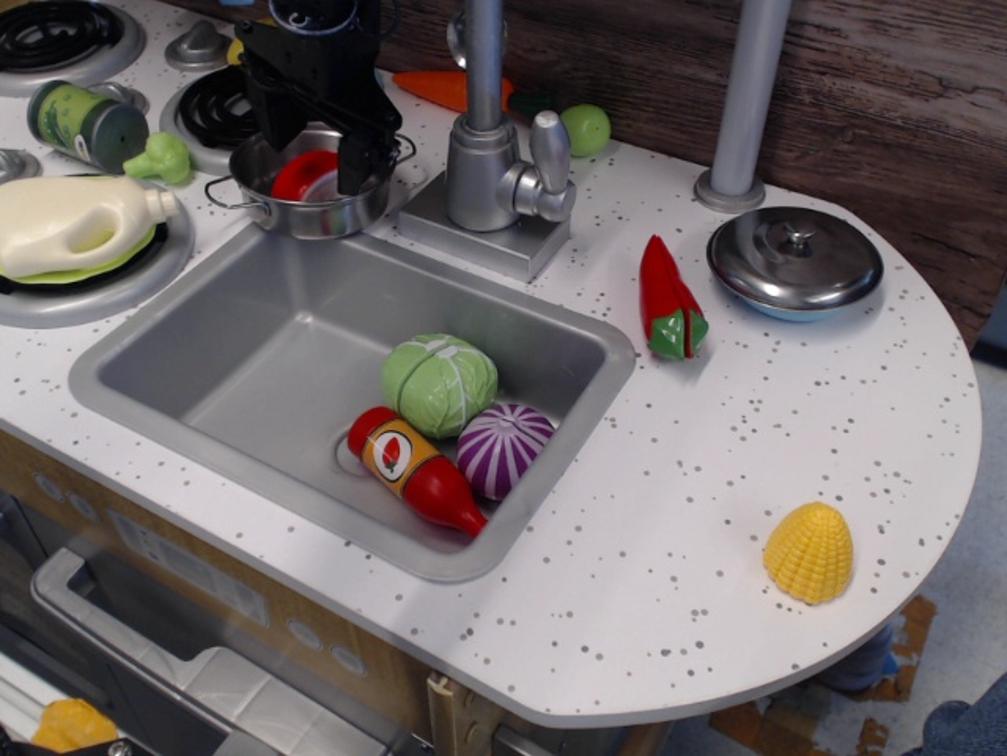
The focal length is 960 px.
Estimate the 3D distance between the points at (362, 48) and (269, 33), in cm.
5.4
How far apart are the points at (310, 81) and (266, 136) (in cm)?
7.4
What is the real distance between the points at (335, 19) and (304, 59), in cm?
3.2
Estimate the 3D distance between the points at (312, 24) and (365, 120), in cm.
5.4
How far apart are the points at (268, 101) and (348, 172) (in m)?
0.057
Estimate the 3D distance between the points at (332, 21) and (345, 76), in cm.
4.5
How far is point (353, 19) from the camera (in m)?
0.448
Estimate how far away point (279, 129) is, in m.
0.538
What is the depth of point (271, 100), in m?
0.513
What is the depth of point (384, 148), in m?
0.496
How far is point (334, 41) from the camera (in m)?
0.446
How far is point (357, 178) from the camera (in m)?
0.514
